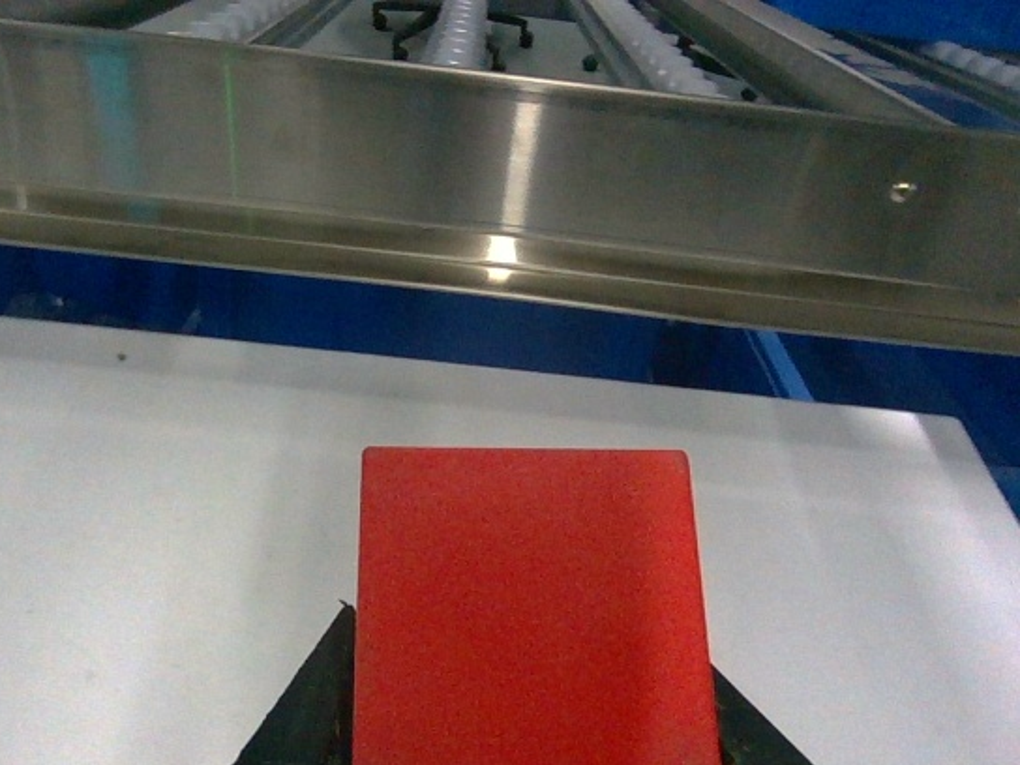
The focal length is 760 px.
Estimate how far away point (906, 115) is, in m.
0.337
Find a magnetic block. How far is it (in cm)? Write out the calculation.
Position in the image: (529, 563)
Edges: (359, 624), (705, 624)
Size in the image = 705 − 359 = 346 px
Actual size ≈ 3.5 cm
Depth = focal length × actual size ÷ size in the image = 760 × 3.5 ÷ 346 = 7.7 cm
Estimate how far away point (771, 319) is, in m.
0.366
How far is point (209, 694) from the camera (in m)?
0.303
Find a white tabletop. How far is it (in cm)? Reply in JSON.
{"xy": [64, 563], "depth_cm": 33.9}
